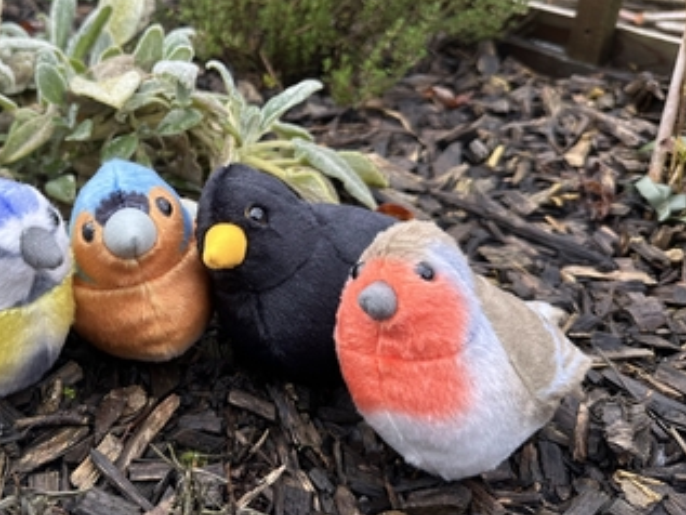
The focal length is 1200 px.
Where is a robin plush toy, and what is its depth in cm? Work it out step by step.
Pixel: (446, 355)
Edge pixels: (360, 258), (524, 440)
Span in pixels = sqrt((524 - 360)**2 + (440 - 258)**2) = 245 px
Actual span ~ 10.3 cm
Distance = focal length * actual span / span in pixels = 1200 * 10.3 / 245 = 50.4 cm
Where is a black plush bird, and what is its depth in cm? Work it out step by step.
Pixel: (280, 269)
Edge pixels: (249, 167), (308, 381)
Span in pixels = sqrt((308 - 249)**2 + (381 - 167)**2) = 222 px
Actual span ~ 10.1 cm
Distance = focal length * actual span / span in pixels = 1200 * 10.1 / 222 = 54.6 cm
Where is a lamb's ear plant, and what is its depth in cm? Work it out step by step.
Pixel: (150, 104)
Edge pixels: (3, 57), (384, 182)
Span in pixels = sqrt((384 - 3)**2 + (182 - 57)**2) = 401 px
Actual span ~ 23.2 cm
Distance = focal length * actual span / span in pixels = 1200 * 23.2 / 401 = 69.4 cm
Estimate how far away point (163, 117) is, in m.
0.687
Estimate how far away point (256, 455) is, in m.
0.550
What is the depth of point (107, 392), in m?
0.586
